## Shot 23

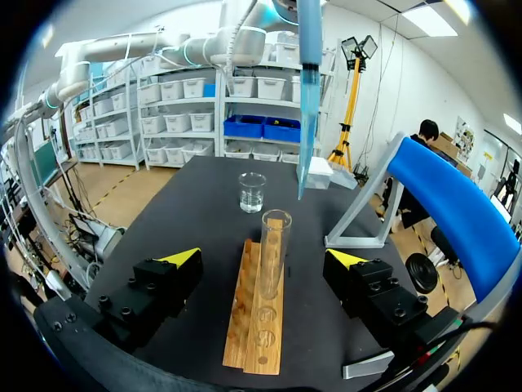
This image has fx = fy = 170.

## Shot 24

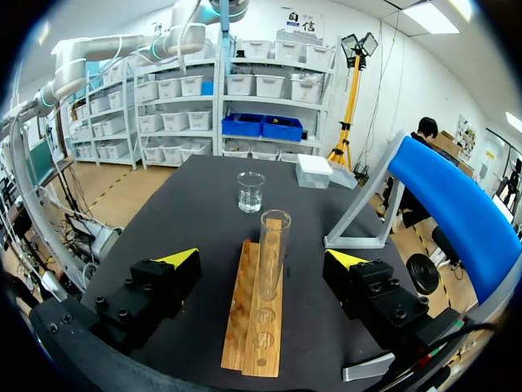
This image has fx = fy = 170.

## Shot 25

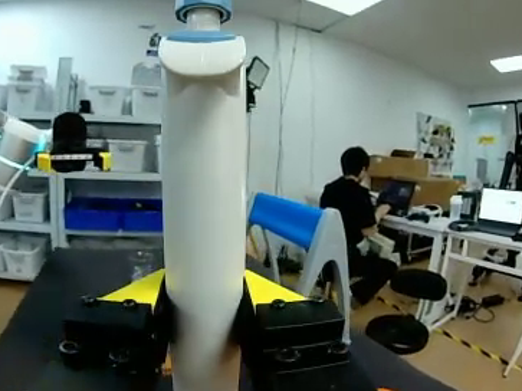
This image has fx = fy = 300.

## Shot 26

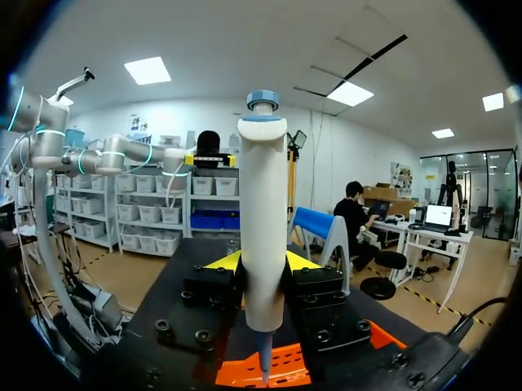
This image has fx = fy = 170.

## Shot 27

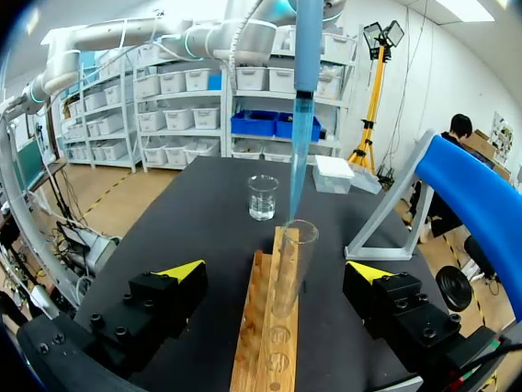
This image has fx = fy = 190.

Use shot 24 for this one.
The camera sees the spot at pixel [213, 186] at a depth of 52 centimetres.
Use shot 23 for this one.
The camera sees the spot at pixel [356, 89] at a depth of 136 centimetres.
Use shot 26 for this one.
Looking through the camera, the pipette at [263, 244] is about 8 centimetres away.
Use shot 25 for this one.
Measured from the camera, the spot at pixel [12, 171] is 50 centimetres away.
